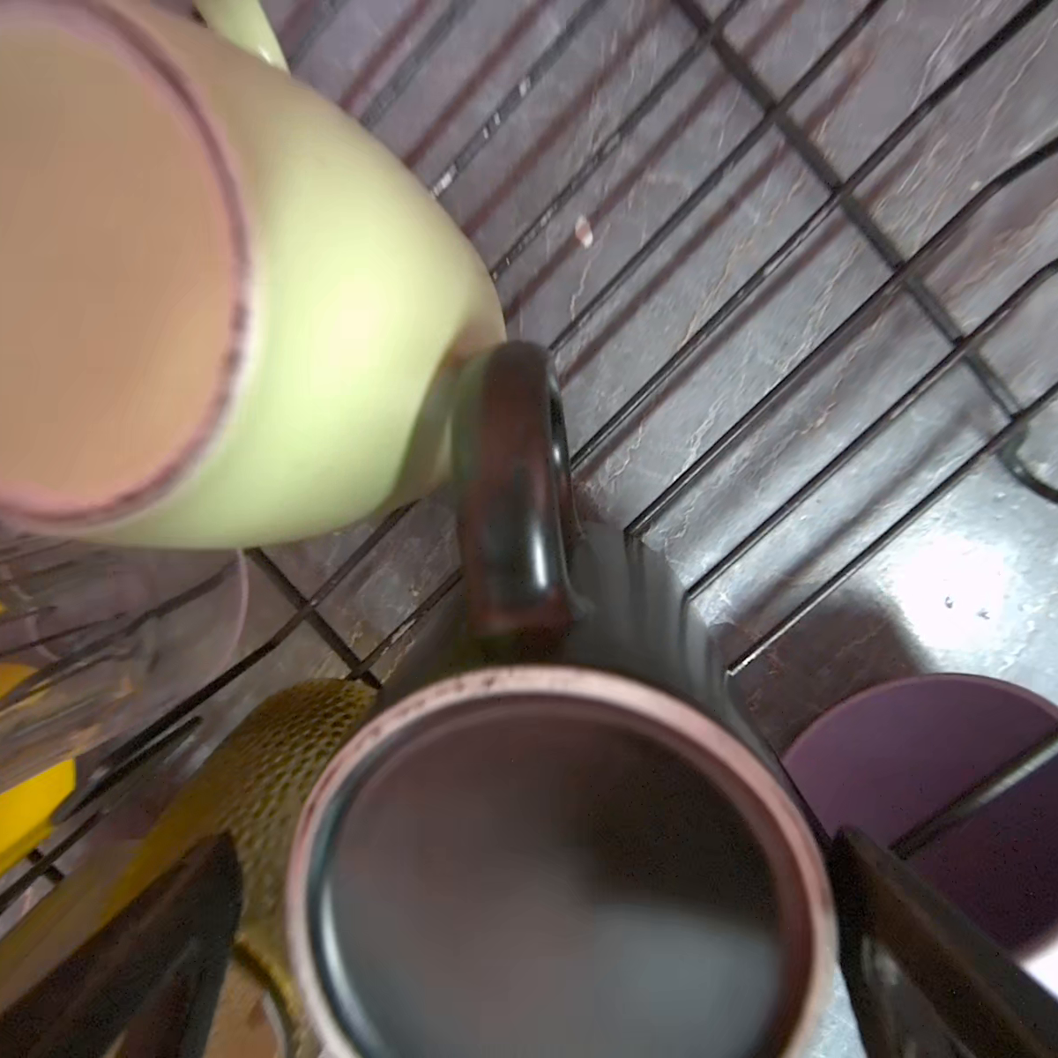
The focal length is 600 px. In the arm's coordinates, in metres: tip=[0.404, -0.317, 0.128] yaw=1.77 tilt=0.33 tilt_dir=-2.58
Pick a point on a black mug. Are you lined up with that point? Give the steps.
Black mug: at (562, 870)
Where the gripper would land: (532, 860)
Gap right in the picture ≈ 0.005 m
Gap up in the picture ≈ 0.006 m
Picture right, in the arm's axes = (cos(yaw), sin(yaw)) = (cos(1.77), sin(1.77)) = (-0.198, 0.980)
Picture up, in the arm's axes = (-sin(yaw), cos(yaw)) = (-0.980, -0.198)
Move = gap right · picture right + gap up · picture up = 0.005 · (-0.198, 0.980) + 0.006 · (-0.980, -0.198) = (-0.007, 0.004) m
New position = tip + move = (0.404, -0.317) + (-0.007, 0.004) = (0.397, -0.313) m
Length of the move = √((-0.007)² + 0.004²) = 0.008 m
Lined up (within 0.02 m)? 0.008 < 0.02, so yes
